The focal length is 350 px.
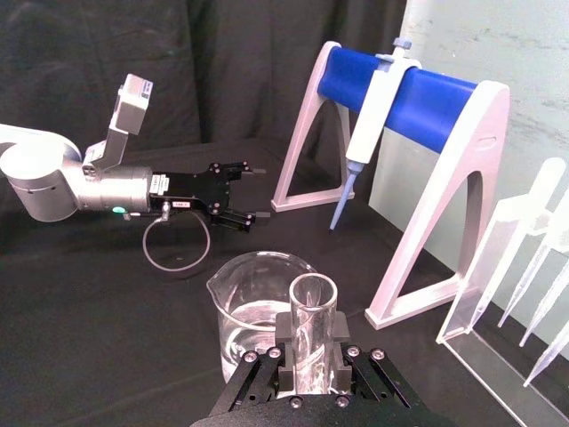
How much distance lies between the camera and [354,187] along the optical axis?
0.963 metres

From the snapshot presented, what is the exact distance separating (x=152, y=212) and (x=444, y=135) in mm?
349

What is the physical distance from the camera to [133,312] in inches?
16.19

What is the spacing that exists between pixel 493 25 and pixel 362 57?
398 mm

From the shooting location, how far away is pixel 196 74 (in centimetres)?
78.0

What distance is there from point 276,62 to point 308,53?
0.263ft

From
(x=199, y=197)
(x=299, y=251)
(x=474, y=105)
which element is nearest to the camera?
(x=474, y=105)

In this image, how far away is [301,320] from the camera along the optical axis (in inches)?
5.37

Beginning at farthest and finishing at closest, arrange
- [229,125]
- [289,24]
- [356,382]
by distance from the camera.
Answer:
[229,125]
[289,24]
[356,382]

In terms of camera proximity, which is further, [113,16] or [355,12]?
[355,12]

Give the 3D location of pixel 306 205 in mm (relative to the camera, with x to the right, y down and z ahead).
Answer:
(41, -15, 639)

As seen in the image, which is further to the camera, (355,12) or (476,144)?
(355,12)

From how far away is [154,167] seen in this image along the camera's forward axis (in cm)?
74.4

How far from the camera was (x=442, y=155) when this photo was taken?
0.334 m

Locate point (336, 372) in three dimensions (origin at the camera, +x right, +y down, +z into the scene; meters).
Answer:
(0.021, 0.063, 0.138)

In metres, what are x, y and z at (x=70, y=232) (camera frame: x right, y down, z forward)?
(-0.327, 0.028, 0.533)

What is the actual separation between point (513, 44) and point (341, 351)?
73.4 cm

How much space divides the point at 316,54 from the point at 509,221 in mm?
669

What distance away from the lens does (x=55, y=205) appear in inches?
15.92

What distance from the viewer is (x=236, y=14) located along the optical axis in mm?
742

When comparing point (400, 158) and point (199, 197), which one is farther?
point (400, 158)

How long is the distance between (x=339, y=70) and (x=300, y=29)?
1.238 ft

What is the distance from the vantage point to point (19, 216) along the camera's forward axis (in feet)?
1.827
